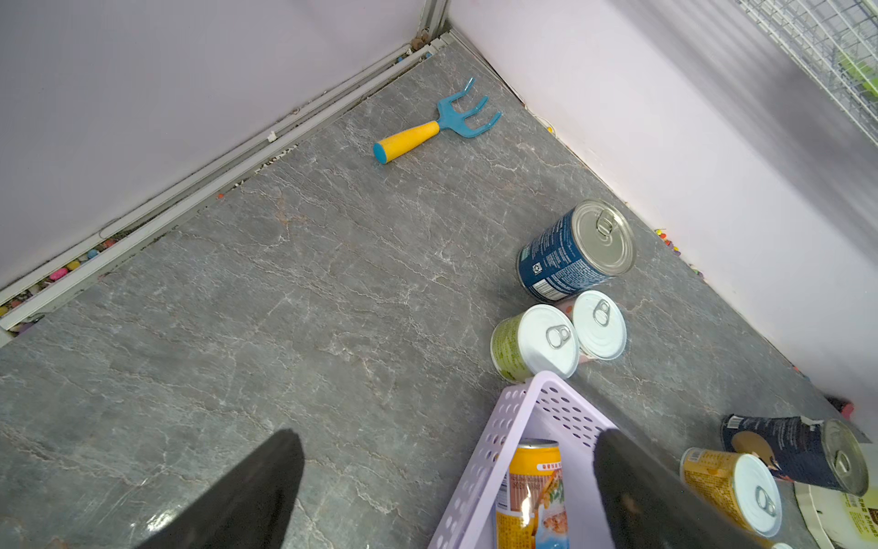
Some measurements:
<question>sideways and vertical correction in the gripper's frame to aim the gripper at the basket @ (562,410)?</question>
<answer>In the gripper's frame, pointing the fingers straight at the basket @ (562,410) calls for a shift of 0.121 m right and 0.171 m down.</answer>
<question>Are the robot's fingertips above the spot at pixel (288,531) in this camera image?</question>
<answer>Yes.</answer>
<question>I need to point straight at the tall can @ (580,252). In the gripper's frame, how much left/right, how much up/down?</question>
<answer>The alignment correction needed for the tall can @ (580,252) in the tool frame is 0.141 m right and 0.039 m down.</answer>
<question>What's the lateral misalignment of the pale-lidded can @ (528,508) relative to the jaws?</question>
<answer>The side offset from the fingertips to the pale-lidded can @ (528,508) works out to 0.069 m right.</answer>
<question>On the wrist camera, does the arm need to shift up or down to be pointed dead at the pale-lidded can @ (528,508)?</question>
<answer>In this camera frame, the fingers aim at the pale-lidded can @ (528,508) once they move down.</answer>
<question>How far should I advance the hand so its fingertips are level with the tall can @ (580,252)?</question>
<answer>The approach depth from the fingertips to the tall can @ (580,252) is about 0.226 m.</answer>
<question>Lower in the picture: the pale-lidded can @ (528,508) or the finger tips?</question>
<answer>In the picture, the pale-lidded can @ (528,508) appears lower than the finger tips.</answer>
